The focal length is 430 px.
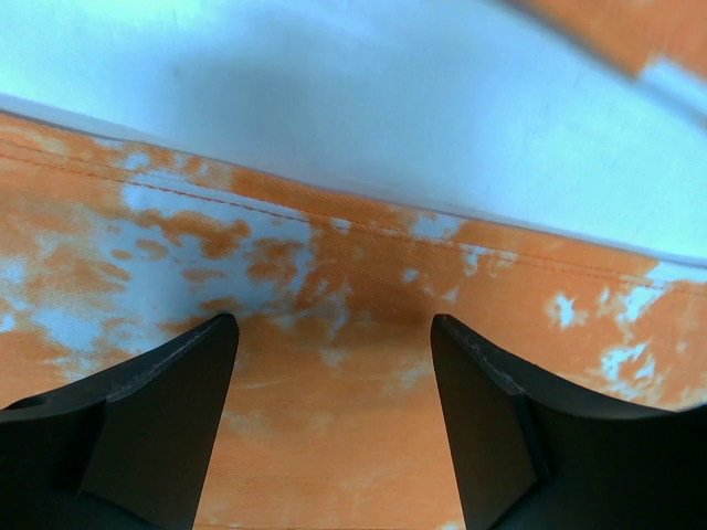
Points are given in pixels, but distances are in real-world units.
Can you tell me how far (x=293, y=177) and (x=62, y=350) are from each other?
0.093 meters

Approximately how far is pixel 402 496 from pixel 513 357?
13.0cm

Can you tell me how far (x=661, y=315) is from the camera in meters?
0.186

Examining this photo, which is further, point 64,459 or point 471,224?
point 471,224

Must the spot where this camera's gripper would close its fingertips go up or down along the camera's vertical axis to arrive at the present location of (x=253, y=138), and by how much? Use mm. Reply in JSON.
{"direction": "up", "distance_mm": 56}

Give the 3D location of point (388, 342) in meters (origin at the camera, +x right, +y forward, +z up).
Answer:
(0.015, 0.162, -0.026)

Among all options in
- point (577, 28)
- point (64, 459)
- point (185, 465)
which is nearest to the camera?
point (64, 459)

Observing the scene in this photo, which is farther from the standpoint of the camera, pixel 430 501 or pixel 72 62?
pixel 430 501

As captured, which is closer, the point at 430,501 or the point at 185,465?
the point at 185,465

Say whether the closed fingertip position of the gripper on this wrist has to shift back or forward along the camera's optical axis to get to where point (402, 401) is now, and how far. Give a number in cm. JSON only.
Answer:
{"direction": "forward", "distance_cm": 2.5}

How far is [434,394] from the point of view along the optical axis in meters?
0.177

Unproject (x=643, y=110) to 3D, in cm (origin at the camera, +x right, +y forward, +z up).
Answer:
(10.0, 14.4, 5.5)

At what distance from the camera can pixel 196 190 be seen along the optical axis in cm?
12.6

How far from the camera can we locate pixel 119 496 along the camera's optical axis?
0.076 m

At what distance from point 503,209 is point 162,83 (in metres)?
0.113

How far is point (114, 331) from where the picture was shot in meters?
0.139

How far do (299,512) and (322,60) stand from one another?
179mm

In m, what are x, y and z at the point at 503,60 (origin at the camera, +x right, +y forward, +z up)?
(0.047, 0.129, 0.064)

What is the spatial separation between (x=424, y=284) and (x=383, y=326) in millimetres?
21

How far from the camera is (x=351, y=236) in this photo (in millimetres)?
142

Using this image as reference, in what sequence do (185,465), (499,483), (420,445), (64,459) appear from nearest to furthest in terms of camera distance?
(64,459) < (499,483) < (185,465) < (420,445)

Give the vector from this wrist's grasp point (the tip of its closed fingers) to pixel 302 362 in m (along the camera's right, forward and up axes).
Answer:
(-0.012, 0.008, -0.016)

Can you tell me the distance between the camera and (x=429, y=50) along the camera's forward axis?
0.124 m

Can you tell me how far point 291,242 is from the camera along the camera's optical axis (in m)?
0.139

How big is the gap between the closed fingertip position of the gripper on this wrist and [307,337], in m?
0.012

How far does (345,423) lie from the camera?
174 mm
